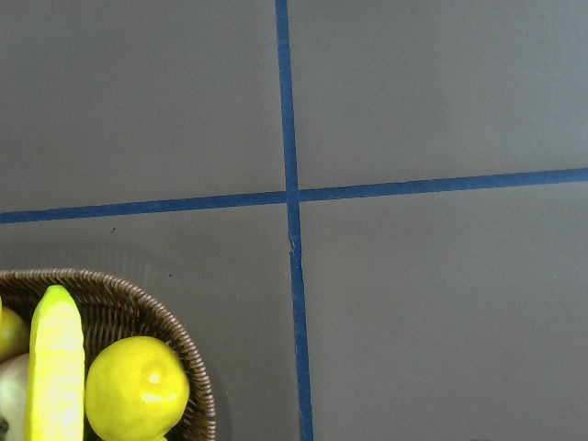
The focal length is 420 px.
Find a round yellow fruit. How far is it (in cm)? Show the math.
Pixel: (139, 386)
Edge pixels: (85, 388), (189, 388)
Apparent size = 189 − 85 = 104 px
Physical size ≈ 7.0 cm
Distance from the camera = focal length × physical size / apparent size = 420 × 7.0 / 104 = 28.3 cm
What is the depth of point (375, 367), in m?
0.34
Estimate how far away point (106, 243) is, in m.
0.37
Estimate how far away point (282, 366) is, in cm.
35.0
